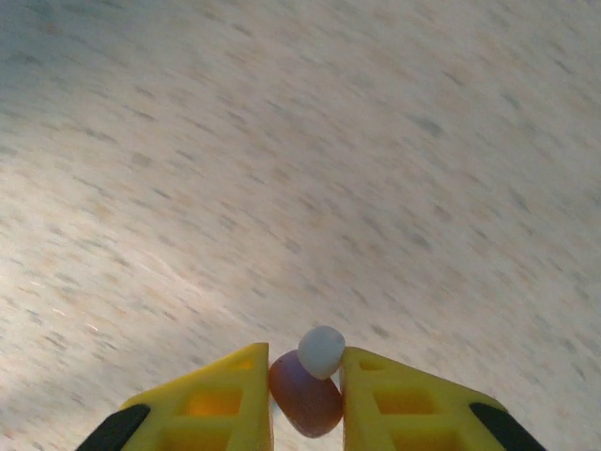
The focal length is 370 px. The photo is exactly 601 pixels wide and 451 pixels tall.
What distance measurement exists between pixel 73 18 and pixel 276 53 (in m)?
0.064

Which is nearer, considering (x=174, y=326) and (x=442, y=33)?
(x=442, y=33)

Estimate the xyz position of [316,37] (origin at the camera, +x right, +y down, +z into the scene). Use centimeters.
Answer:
(0.5, -6.0, 11.4)

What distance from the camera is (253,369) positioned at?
0.253 ft

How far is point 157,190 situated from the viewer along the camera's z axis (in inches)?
4.96

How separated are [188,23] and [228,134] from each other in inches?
1.40

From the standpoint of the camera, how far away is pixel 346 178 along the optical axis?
0.124 m

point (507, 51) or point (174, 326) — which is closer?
point (507, 51)

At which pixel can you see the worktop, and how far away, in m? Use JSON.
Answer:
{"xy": [282, 141], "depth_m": 0.121}

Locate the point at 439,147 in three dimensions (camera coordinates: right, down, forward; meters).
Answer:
(0.046, -0.027, 0.121)

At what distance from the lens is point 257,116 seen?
0.120 meters

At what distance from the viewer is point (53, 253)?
132mm

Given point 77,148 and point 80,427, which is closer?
point 77,148

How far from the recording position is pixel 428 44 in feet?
0.373

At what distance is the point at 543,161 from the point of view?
121mm

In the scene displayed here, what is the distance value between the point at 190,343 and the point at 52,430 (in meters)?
0.073

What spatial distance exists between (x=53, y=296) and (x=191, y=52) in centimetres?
10.2

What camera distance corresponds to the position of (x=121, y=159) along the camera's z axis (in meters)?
0.124
